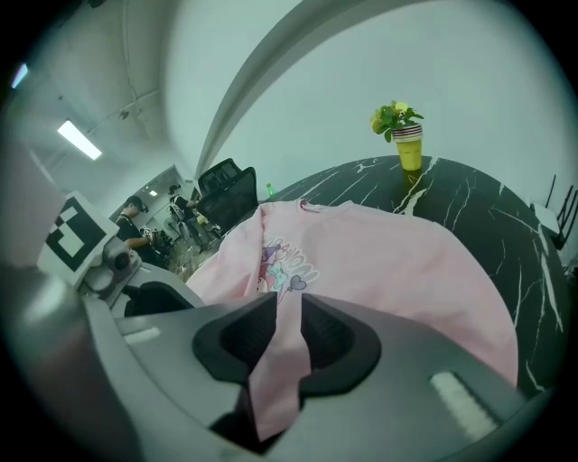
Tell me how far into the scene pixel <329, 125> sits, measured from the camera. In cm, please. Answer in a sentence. Looking through the camera, pixel <329, 125> is about 65.0 cm away.
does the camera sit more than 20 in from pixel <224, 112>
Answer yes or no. yes
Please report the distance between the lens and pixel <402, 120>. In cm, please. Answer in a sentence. The estimated depth of pixel <402, 120> from the camera is 19.9 cm.
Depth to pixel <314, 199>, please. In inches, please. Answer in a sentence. From where the picture was taken, pixel <314, 199> is about 14.4 in away.
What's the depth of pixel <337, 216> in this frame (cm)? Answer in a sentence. Along the camera's viewing axis, pixel <337, 216> is 23.9 cm out.
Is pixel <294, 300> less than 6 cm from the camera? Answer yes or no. no
